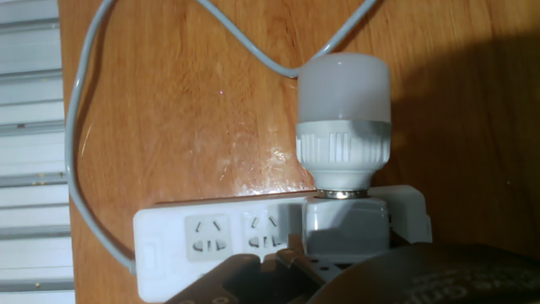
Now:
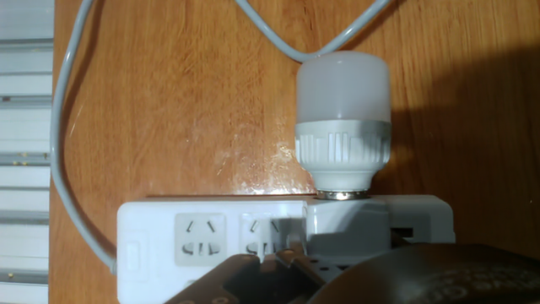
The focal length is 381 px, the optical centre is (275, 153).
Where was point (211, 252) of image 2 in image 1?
[218, 248]
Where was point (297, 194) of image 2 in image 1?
[292, 192]
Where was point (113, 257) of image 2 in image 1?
[132, 260]
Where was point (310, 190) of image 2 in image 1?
[304, 187]
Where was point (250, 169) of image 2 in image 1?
[249, 173]
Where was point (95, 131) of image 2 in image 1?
[107, 149]
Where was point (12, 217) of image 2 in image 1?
[36, 232]
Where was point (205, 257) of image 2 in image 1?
[213, 253]
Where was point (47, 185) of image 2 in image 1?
[66, 201]
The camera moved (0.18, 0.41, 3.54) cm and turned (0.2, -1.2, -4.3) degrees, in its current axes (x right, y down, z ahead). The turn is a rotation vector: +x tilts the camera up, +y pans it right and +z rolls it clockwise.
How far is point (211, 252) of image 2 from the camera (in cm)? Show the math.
In image 1: (218, 248)
Lens distortion: small
Corrected for the turn = (218, 248) rotated by (-0.2, 1.2, 4.3) degrees = (219, 245)
Shift in x = 219 - 211 = 8 px, too small to triangulate
Depth by eye ~ 24.6 cm
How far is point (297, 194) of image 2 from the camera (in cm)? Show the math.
In image 1: (292, 192)
Lens distortion: small
Corrected for the turn = (292, 192) rotated by (-0.2, 1.2, 4.3) degrees = (297, 195)
Shift in y = 195 - 194 = 1 px, too small to triangulate
Depth by eye ~ 27.3 cm
